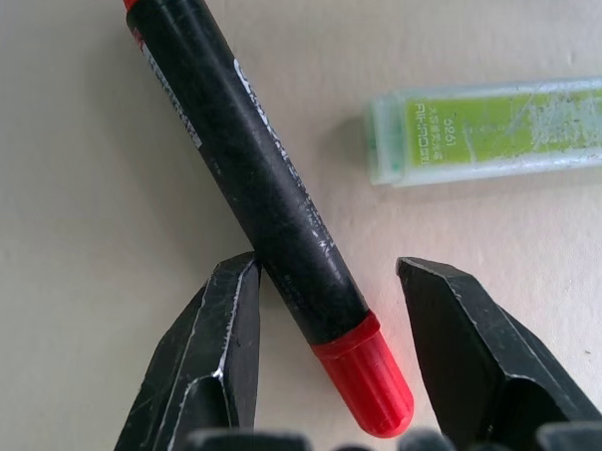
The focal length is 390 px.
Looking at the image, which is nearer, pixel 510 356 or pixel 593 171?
pixel 510 356

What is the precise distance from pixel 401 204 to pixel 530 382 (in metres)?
0.06

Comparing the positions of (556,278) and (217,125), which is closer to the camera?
(217,125)

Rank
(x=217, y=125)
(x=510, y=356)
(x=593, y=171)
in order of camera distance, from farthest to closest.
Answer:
1. (x=593, y=171)
2. (x=217, y=125)
3. (x=510, y=356)

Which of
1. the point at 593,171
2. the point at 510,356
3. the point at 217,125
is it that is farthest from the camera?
the point at 593,171

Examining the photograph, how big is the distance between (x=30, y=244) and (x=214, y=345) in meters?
0.07

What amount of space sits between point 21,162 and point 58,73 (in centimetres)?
2.4

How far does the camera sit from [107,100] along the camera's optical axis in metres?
0.10

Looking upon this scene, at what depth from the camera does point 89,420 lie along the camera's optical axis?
3.99 inches

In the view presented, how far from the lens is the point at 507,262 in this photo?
11.8 centimetres

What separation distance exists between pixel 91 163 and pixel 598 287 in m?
0.15

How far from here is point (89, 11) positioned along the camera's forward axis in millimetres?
97

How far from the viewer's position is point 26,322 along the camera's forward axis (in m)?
0.10

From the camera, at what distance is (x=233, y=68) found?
0.09 meters

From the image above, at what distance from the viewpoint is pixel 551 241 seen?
4.71 inches

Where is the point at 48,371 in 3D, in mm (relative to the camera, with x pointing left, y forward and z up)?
(65, 99, -38)

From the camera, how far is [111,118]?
99 millimetres

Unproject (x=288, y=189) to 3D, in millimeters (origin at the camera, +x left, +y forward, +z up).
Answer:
(3, 91, 8)

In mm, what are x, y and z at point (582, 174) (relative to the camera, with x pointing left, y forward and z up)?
(-87, 120, 16)

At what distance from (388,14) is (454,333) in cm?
8.8

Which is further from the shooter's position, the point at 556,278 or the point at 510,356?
the point at 556,278

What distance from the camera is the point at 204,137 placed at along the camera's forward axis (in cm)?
8.9

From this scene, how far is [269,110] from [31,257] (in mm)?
72
